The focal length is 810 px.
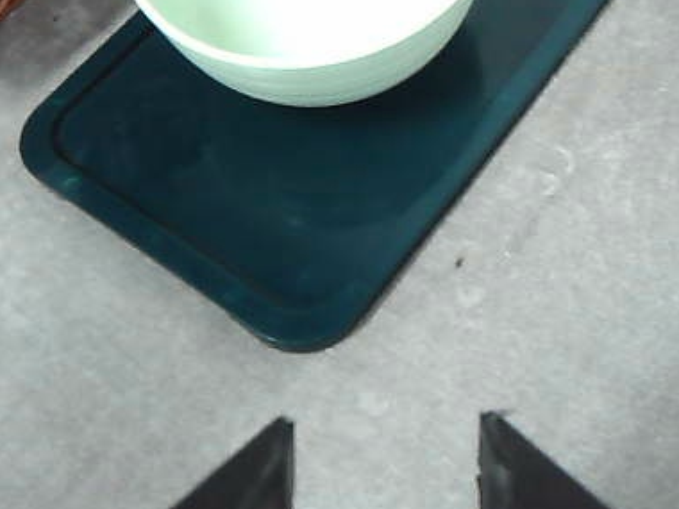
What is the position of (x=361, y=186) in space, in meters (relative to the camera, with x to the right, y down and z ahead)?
(0.009, -0.026, 0.306)

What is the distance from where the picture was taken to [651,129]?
0.996 feet

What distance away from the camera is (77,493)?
0.903 ft

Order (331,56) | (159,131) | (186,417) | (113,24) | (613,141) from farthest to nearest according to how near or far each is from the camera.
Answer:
(113,24), (159,131), (613,141), (186,417), (331,56)

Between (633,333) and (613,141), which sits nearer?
(633,333)

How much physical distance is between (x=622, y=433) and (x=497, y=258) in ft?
0.24

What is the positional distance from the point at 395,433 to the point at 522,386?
0.149ft

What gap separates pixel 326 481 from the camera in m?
0.27

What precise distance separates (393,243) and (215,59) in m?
0.09

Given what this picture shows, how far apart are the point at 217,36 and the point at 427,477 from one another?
0.607ft

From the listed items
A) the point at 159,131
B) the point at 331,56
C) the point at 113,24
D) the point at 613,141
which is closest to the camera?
the point at 331,56

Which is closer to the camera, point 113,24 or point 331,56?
point 331,56

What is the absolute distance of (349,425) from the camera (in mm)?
272

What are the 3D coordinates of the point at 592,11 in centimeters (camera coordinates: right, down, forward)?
(10.2, -9.8, 32.2)

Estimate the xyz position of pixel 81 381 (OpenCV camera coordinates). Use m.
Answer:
(-0.091, 0.045, 0.293)

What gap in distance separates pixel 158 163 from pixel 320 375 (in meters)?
0.11

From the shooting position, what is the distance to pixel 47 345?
300 mm

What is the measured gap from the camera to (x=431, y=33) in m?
0.27

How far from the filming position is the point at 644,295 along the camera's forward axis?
27.7 cm

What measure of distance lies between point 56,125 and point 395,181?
0.465 ft

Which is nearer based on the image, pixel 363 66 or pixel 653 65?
pixel 363 66

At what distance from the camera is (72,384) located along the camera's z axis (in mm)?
292

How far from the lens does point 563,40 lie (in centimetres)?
31.8
